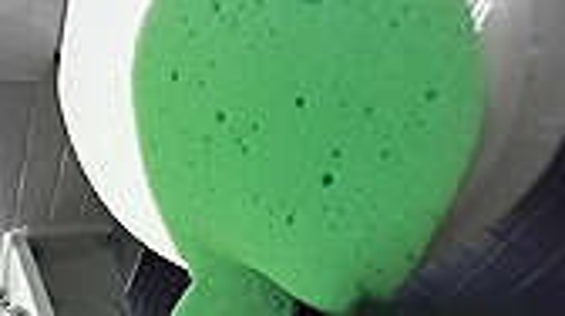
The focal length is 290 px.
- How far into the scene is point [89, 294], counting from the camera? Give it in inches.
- About 36.7 in
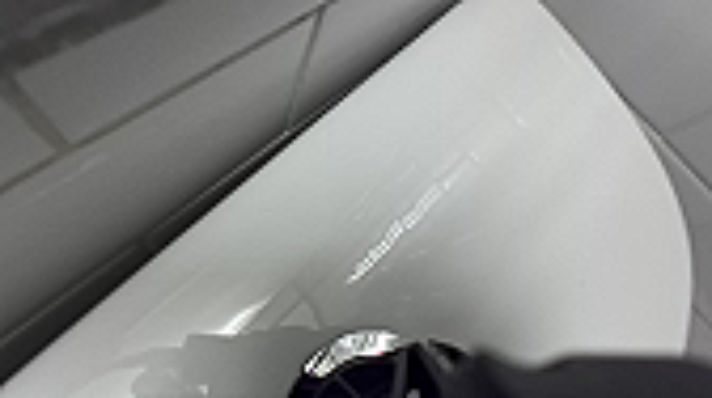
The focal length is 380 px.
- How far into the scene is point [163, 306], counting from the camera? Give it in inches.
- About 5.8 in
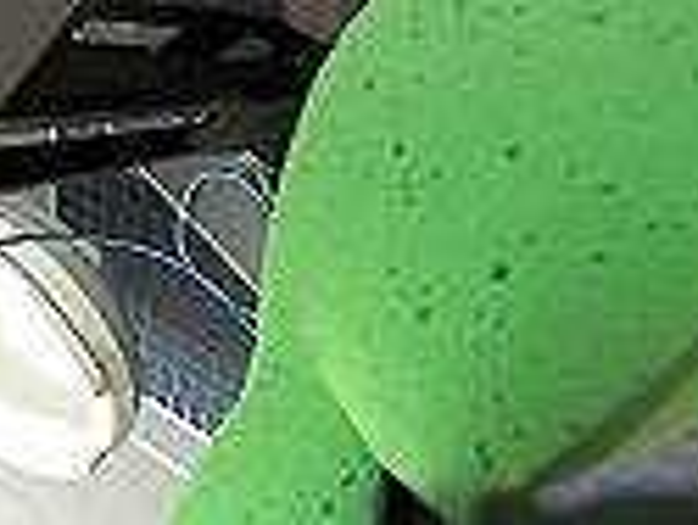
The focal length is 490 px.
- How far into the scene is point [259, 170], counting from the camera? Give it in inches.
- About 17.9 in
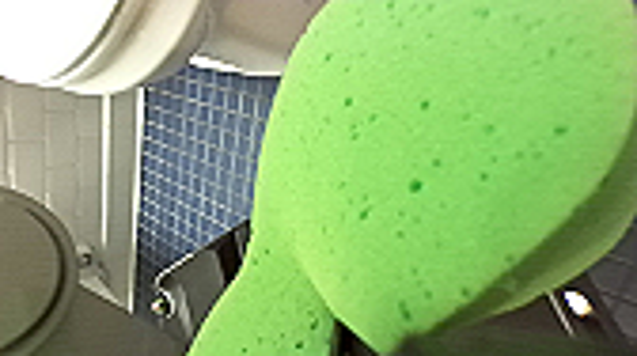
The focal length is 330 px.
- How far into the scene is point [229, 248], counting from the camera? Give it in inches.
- About 22.5 in
